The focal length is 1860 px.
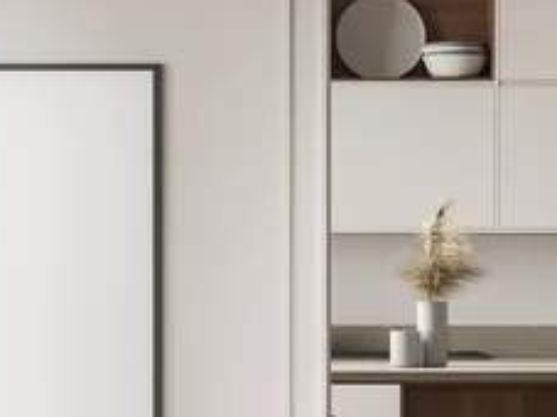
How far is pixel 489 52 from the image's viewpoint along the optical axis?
749cm

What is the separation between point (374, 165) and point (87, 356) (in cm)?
264

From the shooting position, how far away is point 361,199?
7470mm

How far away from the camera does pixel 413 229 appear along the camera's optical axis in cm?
743

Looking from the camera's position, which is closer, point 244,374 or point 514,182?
point 244,374

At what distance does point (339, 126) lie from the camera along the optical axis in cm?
746

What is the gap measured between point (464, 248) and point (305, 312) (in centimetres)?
186

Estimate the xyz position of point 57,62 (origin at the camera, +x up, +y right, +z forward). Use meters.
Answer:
(0.39, -0.60, 5.09)

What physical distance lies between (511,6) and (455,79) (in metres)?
0.37

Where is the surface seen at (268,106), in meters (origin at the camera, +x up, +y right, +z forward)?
(0.28, -0.03, 5.07)

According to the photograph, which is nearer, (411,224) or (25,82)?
(25,82)

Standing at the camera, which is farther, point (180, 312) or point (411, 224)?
point (411, 224)

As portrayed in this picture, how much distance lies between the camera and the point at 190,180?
5.07m

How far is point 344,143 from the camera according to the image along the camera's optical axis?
7456mm

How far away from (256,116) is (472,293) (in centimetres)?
294

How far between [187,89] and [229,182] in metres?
0.28

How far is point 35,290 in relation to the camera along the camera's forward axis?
5083 millimetres

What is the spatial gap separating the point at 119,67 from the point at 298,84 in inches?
19.2

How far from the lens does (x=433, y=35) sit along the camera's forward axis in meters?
7.70

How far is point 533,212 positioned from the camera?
7.40m

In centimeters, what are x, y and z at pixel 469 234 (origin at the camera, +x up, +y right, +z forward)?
(-11, 79, 766)
